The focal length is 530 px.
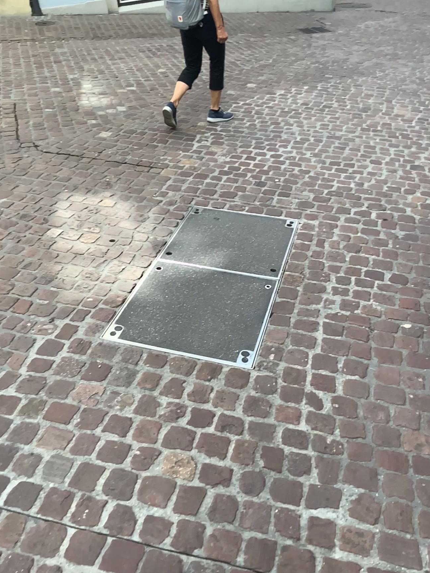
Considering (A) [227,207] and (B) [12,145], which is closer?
(A) [227,207]

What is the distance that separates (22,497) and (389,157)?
3.37 metres

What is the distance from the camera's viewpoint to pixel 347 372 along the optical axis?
2.07 m

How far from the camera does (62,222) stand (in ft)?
10.0

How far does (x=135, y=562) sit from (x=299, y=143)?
135 inches

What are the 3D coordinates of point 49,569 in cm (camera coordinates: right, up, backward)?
(-44, -77, -143)

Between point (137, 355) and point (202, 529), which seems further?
point (137, 355)

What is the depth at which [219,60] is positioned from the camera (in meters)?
4.12

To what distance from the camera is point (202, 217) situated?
3.14 meters

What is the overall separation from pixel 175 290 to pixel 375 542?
4.61 feet

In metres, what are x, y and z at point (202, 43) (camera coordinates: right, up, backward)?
(-0.10, 1.86, -4.04)

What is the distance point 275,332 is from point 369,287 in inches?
23.0

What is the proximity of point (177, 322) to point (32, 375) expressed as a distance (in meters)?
0.63

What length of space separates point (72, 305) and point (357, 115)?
3.43 meters

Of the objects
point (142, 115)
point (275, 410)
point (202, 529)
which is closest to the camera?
point (202, 529)

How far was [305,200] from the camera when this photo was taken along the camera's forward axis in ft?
10.9

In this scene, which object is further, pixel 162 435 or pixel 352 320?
pixel 352 320

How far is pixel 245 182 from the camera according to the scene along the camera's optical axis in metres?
3.55

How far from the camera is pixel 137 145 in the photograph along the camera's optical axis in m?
4.09

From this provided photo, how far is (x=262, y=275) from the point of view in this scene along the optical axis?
2.64 meters

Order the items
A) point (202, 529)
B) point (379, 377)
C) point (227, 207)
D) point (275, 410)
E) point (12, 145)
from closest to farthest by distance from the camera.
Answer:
point (202, 529)
point (275, 410)
point (379, 377)
point (227, 207)
point (12, 145)

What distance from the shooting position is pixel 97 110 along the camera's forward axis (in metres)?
4.79

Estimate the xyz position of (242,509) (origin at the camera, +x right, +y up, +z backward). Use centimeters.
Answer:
(8, -66, -157)
